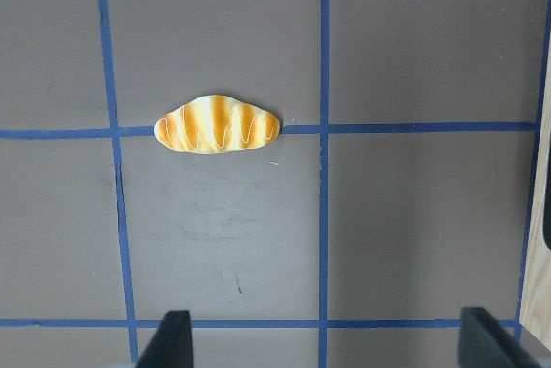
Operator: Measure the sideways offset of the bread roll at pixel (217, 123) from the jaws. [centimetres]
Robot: For the bread roll at pixel (217, 123): 10.0 centimetres to the left.
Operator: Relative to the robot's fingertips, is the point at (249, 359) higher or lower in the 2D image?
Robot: The point at (249, 359) is lower in the 2D image.
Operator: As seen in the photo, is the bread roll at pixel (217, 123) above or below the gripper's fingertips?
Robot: The bread roll at pixel (217, 123) appears above the gripper's fingertips in the photo.
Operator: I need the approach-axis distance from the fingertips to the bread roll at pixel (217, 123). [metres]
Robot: 0.331 metres along the approach axis.
